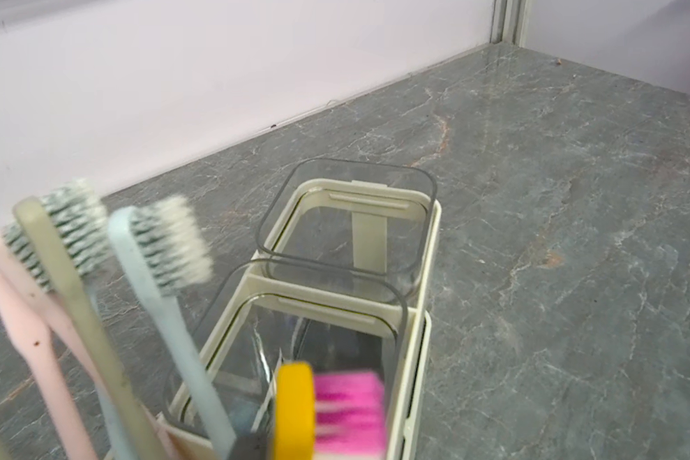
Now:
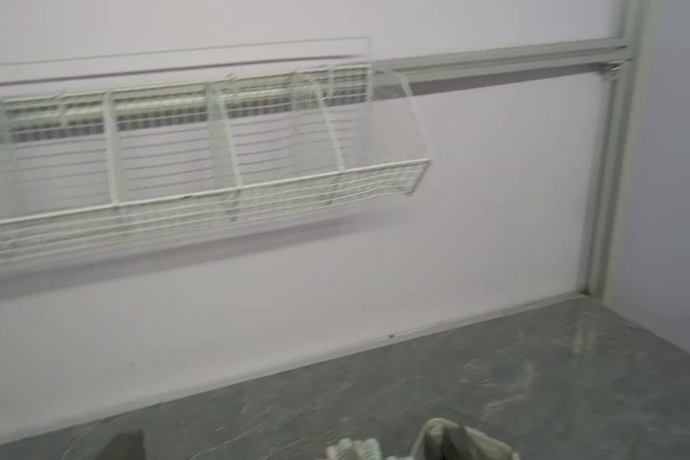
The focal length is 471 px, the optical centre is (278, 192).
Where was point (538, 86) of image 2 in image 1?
out of view
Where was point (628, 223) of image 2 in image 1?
out of view
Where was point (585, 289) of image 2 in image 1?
[499, 37]
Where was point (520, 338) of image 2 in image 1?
[429, 95]
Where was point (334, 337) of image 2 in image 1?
[194, 136]
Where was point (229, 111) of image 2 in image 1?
out of view
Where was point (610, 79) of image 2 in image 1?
out of view
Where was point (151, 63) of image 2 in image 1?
out of view
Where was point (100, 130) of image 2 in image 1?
out of view
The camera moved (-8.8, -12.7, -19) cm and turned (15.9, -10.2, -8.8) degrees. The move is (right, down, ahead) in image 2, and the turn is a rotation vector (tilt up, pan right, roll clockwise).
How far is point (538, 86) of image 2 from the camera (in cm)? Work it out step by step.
In image 1: out of view, so can't triangulate
Estimated depth ≈ 73.9 cm
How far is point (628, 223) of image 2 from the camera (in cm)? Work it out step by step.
In image 1: out of view, so can't triangulate
Estimated depth ≈ 78.6 cm
